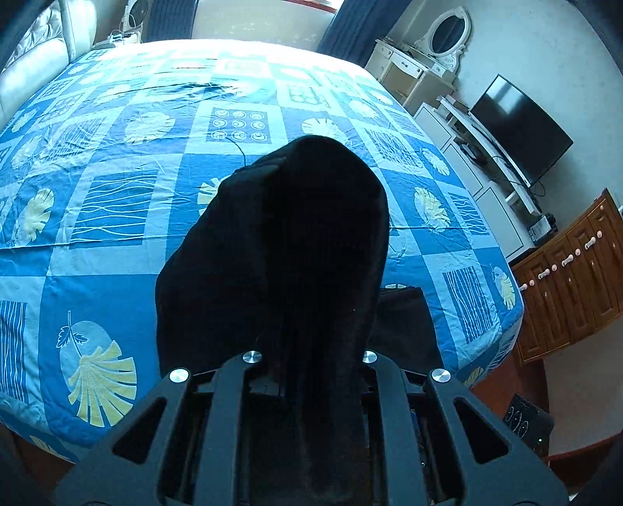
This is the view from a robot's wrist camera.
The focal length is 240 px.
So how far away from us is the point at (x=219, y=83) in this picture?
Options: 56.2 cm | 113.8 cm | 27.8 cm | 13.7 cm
56.2 cm

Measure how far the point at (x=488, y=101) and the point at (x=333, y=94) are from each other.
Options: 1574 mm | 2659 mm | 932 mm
1574 mm

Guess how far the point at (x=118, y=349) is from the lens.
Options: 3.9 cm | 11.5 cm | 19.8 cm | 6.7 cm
19.8 cm

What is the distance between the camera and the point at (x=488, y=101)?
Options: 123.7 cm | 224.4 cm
123.7 cm

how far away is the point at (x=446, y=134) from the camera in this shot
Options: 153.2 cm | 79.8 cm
153.2 cm

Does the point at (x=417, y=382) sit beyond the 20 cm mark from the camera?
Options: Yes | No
No

